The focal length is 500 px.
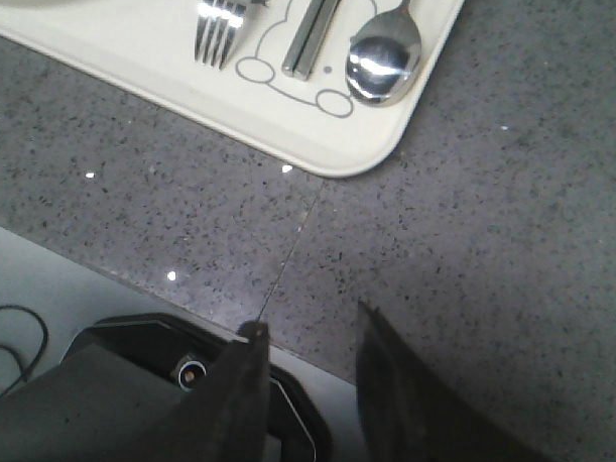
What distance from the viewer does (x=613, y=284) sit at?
236 millimetres

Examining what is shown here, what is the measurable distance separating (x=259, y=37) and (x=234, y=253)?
0.119 m

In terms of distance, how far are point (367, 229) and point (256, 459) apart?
163mm

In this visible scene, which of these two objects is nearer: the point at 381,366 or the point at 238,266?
the point at 381,366

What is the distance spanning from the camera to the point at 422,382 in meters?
0.084

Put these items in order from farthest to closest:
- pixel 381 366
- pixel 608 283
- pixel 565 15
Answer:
1. pixel 565 15
2. pixel 608 283
3. pixel 381 366

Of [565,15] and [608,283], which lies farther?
[565,15]

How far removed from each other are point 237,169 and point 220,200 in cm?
1.8

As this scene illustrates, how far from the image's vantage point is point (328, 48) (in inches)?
10.51

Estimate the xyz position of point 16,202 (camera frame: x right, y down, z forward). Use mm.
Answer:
(-151, -15, 259)

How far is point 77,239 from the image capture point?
0.832ft

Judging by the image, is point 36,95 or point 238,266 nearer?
point 238,266

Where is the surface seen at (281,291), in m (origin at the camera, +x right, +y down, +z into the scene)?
(-0.013, 0.029, 0.243)

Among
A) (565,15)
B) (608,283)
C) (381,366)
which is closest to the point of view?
(381,366)

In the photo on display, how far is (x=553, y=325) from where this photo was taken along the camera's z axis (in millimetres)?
233

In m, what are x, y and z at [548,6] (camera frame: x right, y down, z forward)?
(0.129, -0.120, 0.266)

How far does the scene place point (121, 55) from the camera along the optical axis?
271mm

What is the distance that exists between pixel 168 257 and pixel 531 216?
0.180 meters

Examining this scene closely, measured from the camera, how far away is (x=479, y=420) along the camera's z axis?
0.243 ft

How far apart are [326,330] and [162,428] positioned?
0.553 feet

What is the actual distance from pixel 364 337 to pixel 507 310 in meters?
0.155

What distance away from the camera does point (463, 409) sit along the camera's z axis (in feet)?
0.252

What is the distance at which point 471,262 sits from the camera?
241 mm
